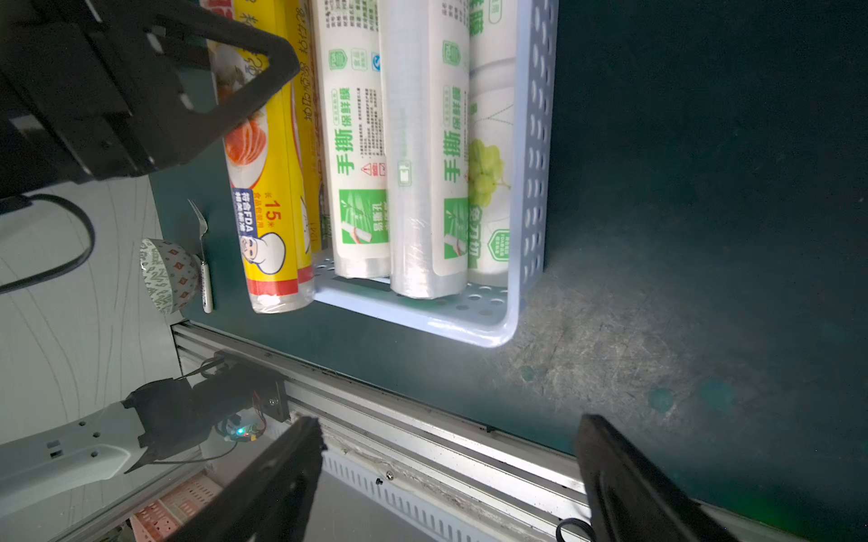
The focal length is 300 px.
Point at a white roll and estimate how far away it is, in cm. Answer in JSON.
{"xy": [423, 29], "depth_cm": 14.3}
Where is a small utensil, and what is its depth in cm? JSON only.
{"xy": [203, 224], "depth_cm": 47.9}
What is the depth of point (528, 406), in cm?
24.3
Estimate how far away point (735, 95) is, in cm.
15.3
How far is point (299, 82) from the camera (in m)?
0.20
